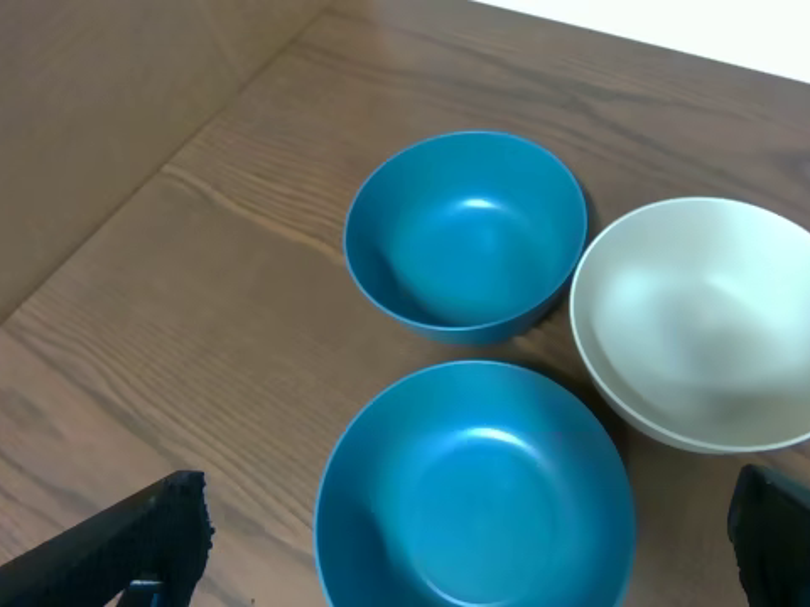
To tow the white cup further from the centre of the photo, which side of it should the rope be tied to, left or right?
[A] right [B] left
Answer: [A]
If you cut the photo in half but wanted to keep the white cup, which half would you keep, left or right?
[A] right [B] left
Answer: [A]
